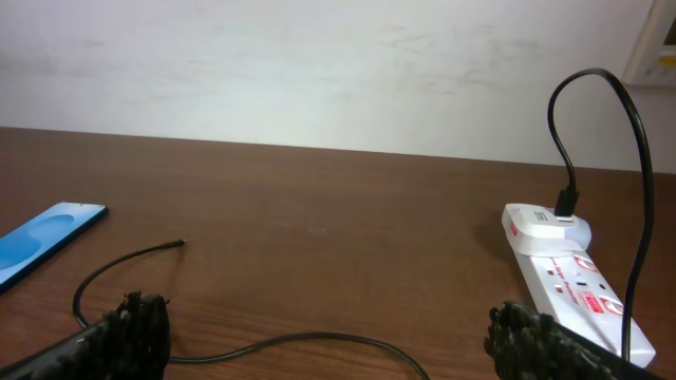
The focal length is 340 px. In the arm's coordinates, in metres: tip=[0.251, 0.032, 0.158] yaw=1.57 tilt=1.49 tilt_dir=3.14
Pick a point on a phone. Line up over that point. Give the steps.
Phone: at (36, 241)
Where the gripper would land: below the picture
Offset right in the picture: about -0.334 m
Offset up in the picture: about 0.235 m
Picture right, in the arm's axes = (cos(yaw), sin(yaw)) = (cos(1.57), sin(1.57)) = (0.001, 1.000)
Picture up, in the arm's axes = (-sin(yaw), cos(yaw)) = (-1.000, 0.001)
Move = offset right * picture right + offset up * picture up = -0.334 * (0.001, 1.000) + 0.235 * (-1.000, 0.001) = (-0.235, -0.334) m
Goal = tip + move = (0.251, 0.032) + (-0.235, -0.334) = (0.016, -0.302) m
Length of the move = sqrt((-0.235)^2 + (-0.334)^2) = 0.408 m
Lined up already (within 0.02 m)? 0.408 >= 0.02, so no
